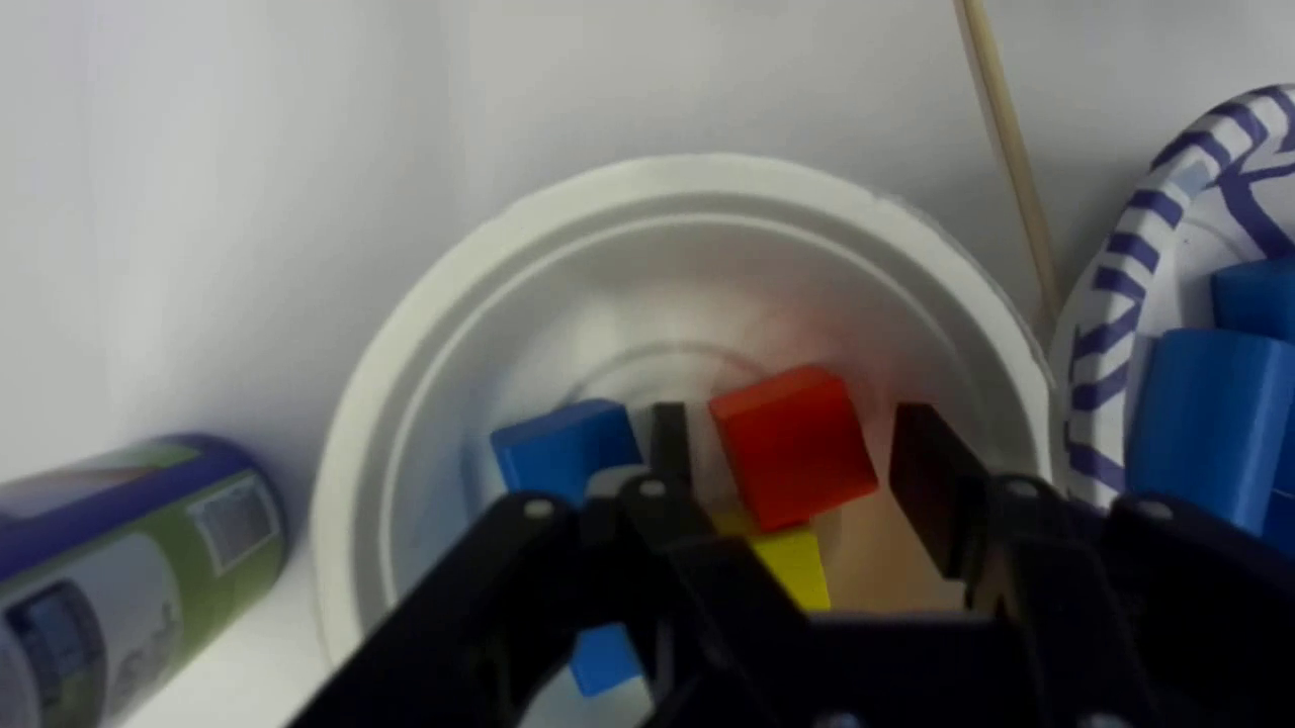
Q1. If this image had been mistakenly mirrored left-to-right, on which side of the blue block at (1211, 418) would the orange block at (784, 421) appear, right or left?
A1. right

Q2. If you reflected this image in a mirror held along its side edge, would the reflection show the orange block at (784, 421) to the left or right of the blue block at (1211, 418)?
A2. right

